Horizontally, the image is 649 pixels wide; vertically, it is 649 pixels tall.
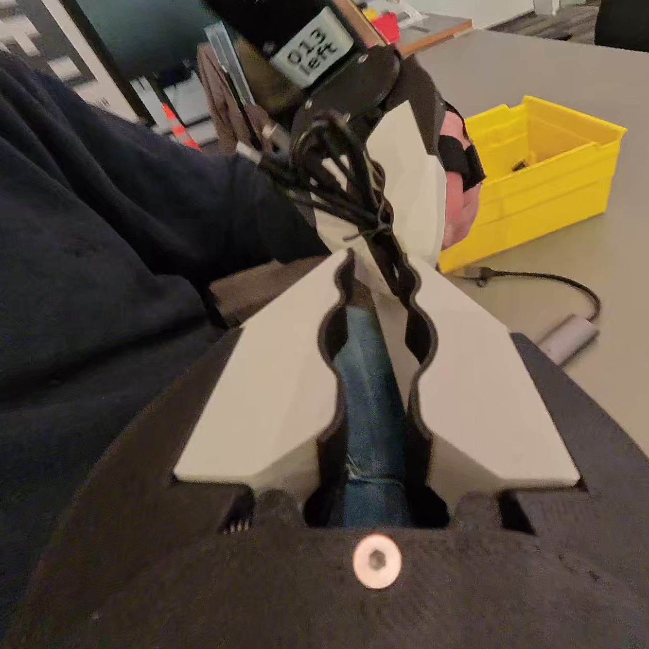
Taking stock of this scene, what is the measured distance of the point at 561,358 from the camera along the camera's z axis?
31.3 centimetres

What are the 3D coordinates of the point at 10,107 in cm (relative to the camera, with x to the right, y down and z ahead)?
(-21.1, -15.3, 29.1)

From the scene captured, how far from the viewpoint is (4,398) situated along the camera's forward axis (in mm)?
236

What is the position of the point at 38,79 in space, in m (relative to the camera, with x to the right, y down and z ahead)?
(-0.217, -0.194, 0.324)

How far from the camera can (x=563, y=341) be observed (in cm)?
31.9

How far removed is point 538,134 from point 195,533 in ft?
2.103

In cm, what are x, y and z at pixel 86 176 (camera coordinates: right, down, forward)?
(-18.1, -12.0, 32.9)

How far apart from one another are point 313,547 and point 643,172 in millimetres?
630

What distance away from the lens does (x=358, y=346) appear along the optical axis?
0.469 meters

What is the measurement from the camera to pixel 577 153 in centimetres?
36.7

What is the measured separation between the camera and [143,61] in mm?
3195

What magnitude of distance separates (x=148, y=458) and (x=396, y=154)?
0.500 feet

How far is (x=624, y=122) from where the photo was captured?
0.553 metres

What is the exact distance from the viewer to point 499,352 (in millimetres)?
84

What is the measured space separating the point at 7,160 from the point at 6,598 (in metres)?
0.242

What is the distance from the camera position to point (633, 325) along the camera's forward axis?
1.040 ft
